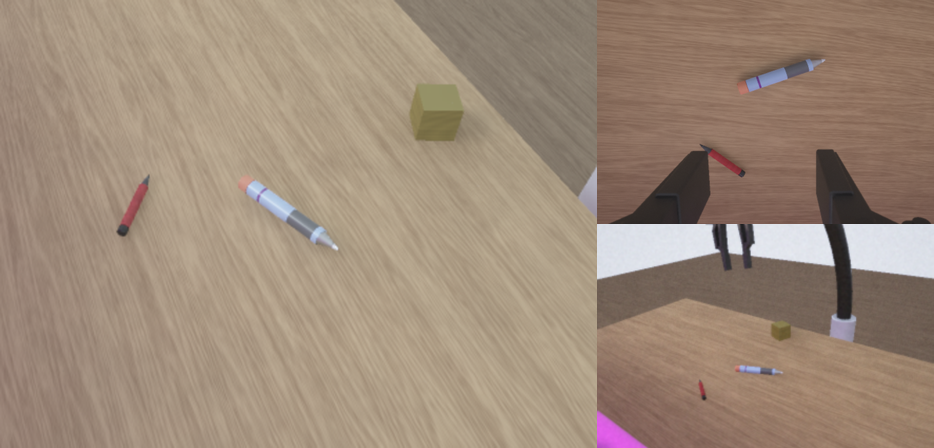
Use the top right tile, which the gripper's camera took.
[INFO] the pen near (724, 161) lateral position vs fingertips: left: 3.1 in
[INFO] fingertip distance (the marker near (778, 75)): 10.5 in
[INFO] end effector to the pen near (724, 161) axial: 10.6 in
